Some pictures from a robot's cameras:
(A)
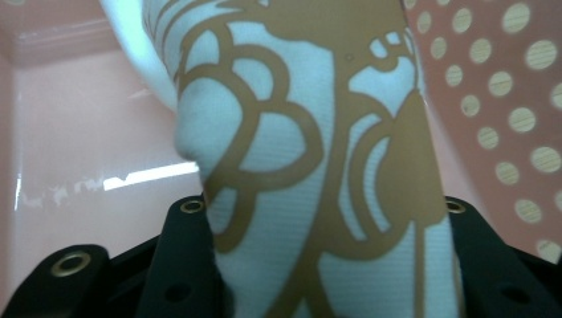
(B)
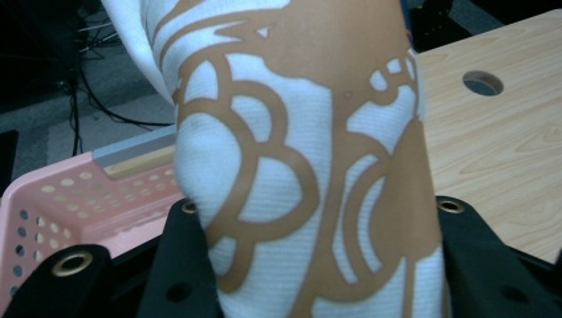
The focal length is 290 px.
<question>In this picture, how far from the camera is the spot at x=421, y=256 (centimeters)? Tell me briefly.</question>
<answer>Around 6.3 cm.</answer>
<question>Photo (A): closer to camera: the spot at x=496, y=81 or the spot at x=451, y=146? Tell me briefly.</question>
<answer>Should be the spot at x=496, y=81.</answer>
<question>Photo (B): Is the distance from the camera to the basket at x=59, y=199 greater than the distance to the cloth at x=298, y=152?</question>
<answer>Yes</answer>
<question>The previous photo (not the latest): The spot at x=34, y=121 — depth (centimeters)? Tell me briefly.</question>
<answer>Its depth is about 13.2 cm.</answer>
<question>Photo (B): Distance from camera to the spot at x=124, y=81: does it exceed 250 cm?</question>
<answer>No</answer>
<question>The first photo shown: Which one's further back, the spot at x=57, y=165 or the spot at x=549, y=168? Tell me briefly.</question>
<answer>Farther: the spot at x=57, y=165</answer>
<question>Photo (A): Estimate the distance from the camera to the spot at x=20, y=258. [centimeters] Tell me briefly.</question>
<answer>The spot at x=20, y=258 sits about 11.3 cm away.</answer>
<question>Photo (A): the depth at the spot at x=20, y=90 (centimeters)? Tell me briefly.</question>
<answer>Somewhere near 13.6 cm.</answer>
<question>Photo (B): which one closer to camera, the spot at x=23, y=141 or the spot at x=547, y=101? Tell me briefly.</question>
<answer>The closer one is the spot at x=547, y=101.</answer>
